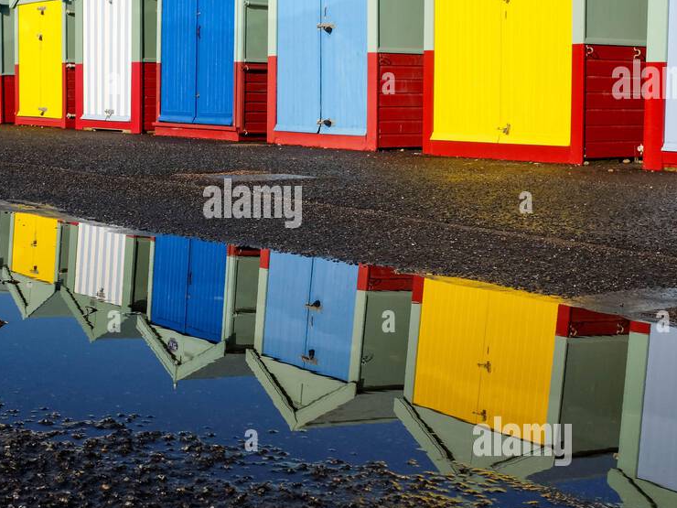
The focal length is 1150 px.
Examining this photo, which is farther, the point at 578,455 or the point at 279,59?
the point at 279,59

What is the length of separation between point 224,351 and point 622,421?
174 cm

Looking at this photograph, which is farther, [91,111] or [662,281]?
[91,111]

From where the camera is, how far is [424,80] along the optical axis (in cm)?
1730

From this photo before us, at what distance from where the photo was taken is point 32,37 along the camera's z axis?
29490 mm

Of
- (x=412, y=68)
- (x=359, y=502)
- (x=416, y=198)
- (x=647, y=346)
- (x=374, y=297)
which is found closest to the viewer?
(x=359, y=502)

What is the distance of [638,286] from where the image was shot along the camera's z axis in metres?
6.30

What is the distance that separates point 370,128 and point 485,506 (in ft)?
50.5

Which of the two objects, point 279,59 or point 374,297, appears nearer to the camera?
point 374,297

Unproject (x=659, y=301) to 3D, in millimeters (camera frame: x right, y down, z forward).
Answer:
(1607, 239, 5905)

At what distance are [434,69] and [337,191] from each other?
6349 millimetres

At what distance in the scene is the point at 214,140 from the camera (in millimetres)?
22055

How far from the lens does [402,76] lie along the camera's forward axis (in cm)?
1823

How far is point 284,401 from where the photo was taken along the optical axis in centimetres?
406

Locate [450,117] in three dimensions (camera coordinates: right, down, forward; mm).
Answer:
(1650, -2017, 17111)

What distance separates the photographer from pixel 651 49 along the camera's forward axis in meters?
14.4

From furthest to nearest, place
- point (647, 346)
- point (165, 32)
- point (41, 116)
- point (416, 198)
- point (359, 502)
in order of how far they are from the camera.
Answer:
point (41, 116), point (165, 32), point (416, 198), point (647, 346), point (359, 502)

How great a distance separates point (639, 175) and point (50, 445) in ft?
36.7

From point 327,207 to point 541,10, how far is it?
6.57 m

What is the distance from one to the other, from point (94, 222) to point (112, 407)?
5.44 metres

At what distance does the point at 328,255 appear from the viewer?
747 cm

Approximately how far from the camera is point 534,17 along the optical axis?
51.0 ft

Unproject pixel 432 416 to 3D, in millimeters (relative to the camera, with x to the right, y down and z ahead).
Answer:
(314, 545, 3900)
